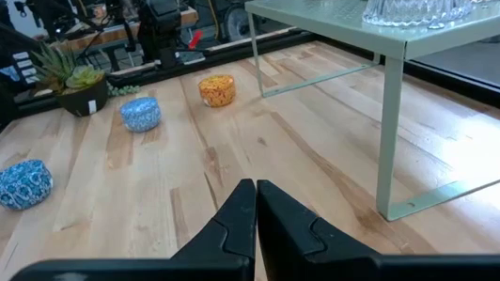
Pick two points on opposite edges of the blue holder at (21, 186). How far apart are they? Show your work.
True size ≈ 5.6 cm
Edge pixels: (12, 166), (32, 206)
Size in pixels = sqrt((32 - 12)^2 + (206 - 166)^2) = 45 px
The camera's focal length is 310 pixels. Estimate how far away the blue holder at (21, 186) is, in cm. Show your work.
Distance from the camera = focal length * true size / size in pixels = 310 * 5.6 / 45 = 38.6 cm
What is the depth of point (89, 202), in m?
0.355
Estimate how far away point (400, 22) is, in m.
0.209
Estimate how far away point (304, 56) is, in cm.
66.1
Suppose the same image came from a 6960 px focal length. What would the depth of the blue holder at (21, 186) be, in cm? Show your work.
Distance from the camera = focal length * true size / size in pixels = 6960 * 5.6 / 45 = 866.1 cm
